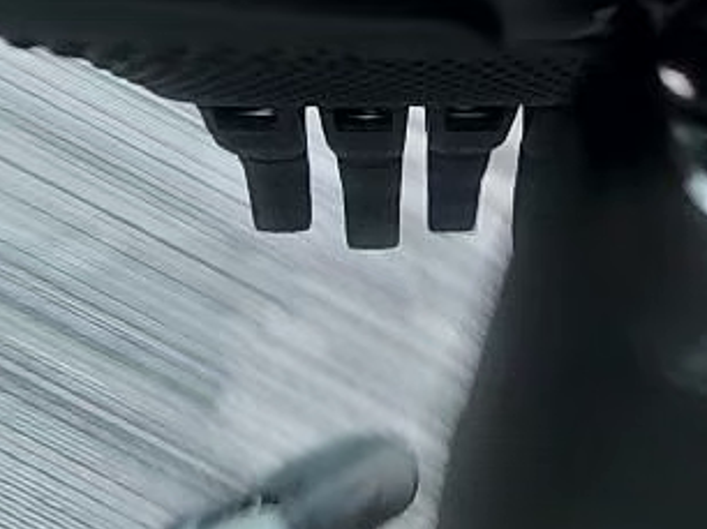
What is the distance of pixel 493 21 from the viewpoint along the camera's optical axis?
60 millimetres

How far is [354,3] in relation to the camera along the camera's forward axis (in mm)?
60

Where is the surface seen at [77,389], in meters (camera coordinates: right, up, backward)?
(-0.218, -0.097, -0.610)

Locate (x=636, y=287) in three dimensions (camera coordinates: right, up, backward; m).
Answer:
(0.026, -0.002, -0.063)

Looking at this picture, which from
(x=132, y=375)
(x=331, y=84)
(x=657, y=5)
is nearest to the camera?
(x=657, y=5)

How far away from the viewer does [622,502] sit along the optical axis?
71 mm

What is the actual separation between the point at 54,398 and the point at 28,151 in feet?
0.703

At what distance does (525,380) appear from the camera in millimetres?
76

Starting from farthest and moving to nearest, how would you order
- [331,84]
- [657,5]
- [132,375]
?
[132,375]
[331,84]
[657,5]

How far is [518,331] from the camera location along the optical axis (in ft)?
0.252

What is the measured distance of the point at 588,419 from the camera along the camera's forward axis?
70 mm

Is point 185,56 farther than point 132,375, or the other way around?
point 132,375

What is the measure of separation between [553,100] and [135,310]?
0.588 meters

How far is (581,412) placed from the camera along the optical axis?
7.1 cm

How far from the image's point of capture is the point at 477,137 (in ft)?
0.413

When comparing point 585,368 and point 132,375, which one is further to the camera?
point 132,375

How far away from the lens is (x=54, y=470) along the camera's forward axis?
1.957ft

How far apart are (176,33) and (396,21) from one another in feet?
0.069

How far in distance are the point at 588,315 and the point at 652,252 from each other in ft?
0.034

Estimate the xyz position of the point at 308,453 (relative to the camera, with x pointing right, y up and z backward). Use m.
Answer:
(-0.034, -0.151, -0.599)

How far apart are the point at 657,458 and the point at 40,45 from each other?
7.2cm

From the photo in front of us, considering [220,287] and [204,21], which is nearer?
[204,21]

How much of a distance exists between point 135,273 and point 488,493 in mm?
580
